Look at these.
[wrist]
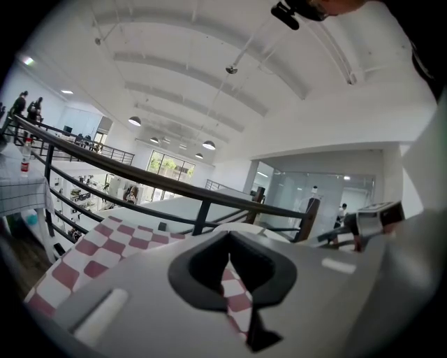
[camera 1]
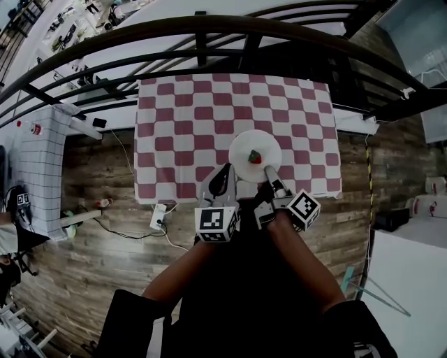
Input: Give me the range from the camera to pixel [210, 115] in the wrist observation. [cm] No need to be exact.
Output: 367
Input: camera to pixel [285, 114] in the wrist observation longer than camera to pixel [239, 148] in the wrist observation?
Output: no
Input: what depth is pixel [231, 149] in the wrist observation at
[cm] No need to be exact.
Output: 478
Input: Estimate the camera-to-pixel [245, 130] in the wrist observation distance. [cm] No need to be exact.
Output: 400
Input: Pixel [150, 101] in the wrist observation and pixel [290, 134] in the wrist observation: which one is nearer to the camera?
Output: pixel [290, 134] in the wrist observation
